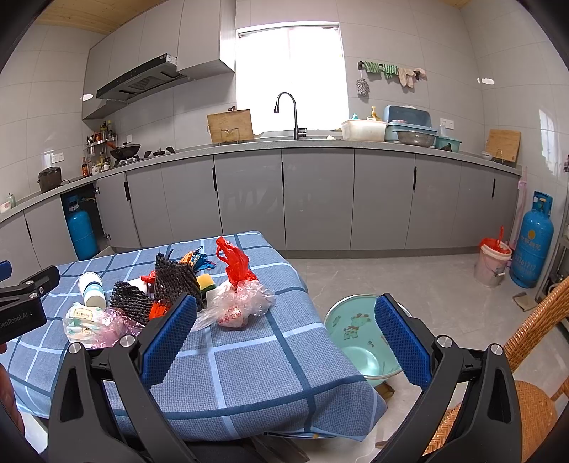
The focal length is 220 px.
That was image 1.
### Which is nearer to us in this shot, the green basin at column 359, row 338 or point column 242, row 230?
The nearer one is the green basin at column 359, row 338.

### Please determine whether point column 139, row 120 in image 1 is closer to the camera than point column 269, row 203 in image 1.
no

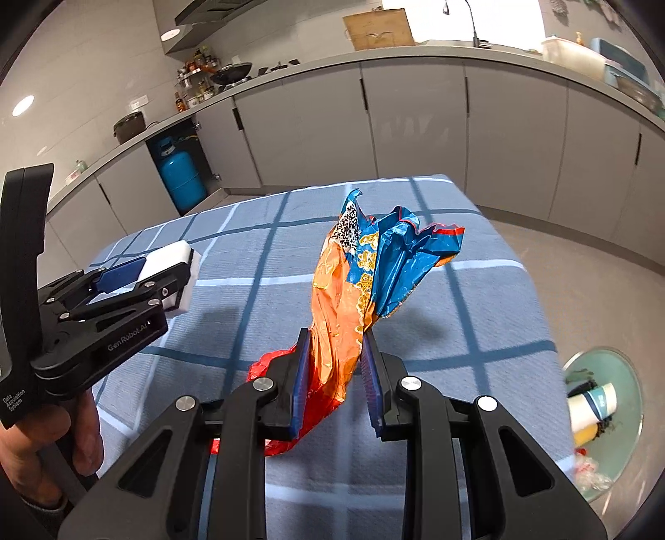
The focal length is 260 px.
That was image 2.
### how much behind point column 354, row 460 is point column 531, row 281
The gap is 0.07 metres.

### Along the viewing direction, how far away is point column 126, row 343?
Looks like 0.09 metres.

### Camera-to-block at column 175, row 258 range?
Roughly 0.18 metres.

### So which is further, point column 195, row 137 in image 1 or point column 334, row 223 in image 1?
Point column 195, row 137 in image 1 is further away.

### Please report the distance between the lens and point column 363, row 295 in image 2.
Around 0.11 metres.

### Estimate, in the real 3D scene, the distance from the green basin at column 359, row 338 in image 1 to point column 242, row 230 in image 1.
approx 1.07 metres

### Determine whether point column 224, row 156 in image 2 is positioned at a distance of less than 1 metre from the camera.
no

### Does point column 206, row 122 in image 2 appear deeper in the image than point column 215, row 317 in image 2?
yes

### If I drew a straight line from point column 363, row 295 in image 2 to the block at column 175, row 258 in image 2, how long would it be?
Best guess: 0.15 metres.

